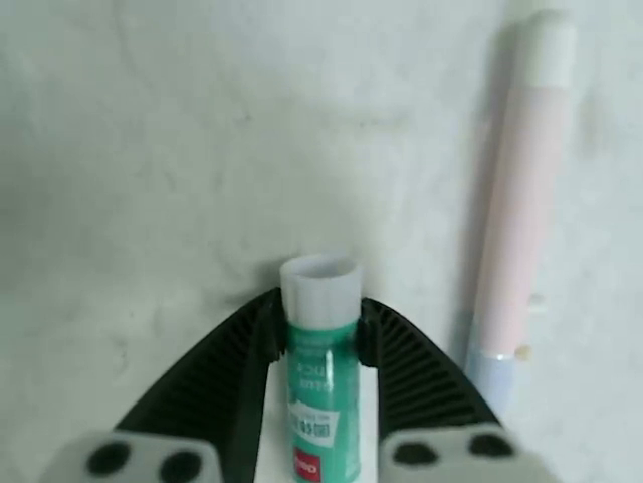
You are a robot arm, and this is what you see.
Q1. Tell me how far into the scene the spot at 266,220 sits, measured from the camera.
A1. 16.0 cm

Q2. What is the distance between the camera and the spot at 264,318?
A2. 12.0 cm

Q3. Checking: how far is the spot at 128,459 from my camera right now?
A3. 7.4 cm

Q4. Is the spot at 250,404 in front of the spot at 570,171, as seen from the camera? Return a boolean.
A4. True

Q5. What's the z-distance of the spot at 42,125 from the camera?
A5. 15.0 cm

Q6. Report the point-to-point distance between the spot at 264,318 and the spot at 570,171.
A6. 11.7 cm

